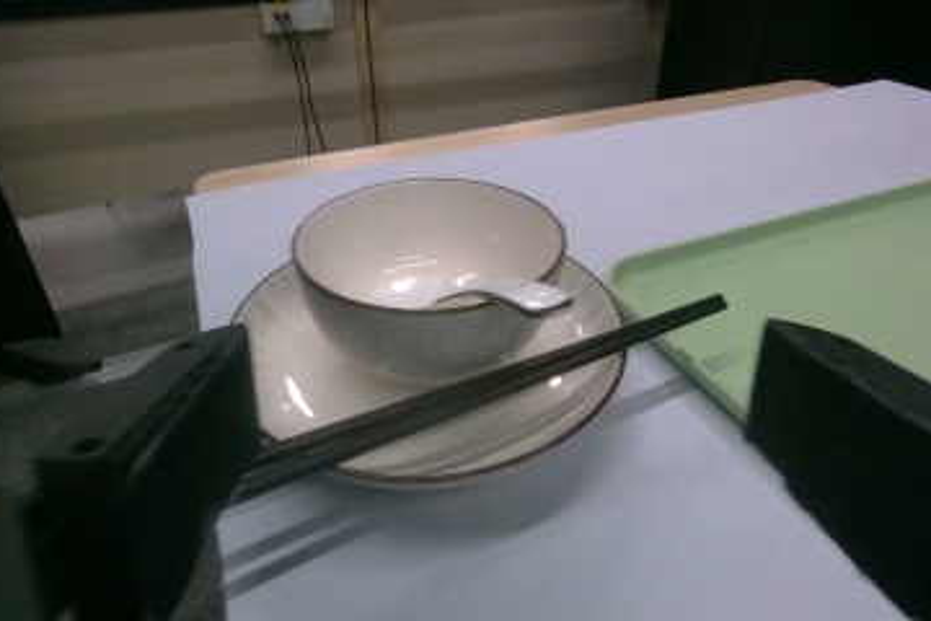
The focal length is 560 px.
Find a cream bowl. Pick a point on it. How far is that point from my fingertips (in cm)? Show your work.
Where the fingertips would meet: at (498, 342), depth ~ 11.2 cm
Cream bowl: at (412, 239), depth ~ 28.6 cm
Ahead = object depth - fingertip depth = 28.6 - 11.2 = 17.4 cm
Right of the fingertips ~ -2.7 cm
Down from the fingertips ~ -4.2 cm
Distance = sqrt(ahead**2 + right**2 + down**2) = sqrt(17.4**2 + (-2.7)**2 + (-4.2)**2) = 18.1 cm
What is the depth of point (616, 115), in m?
0.687
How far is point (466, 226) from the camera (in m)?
0.282
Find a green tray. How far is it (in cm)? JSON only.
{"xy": [872, 267], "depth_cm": 34.3}
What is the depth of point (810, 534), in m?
0.205
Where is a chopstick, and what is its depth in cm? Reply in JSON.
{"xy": [293, 459], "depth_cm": 17.9}
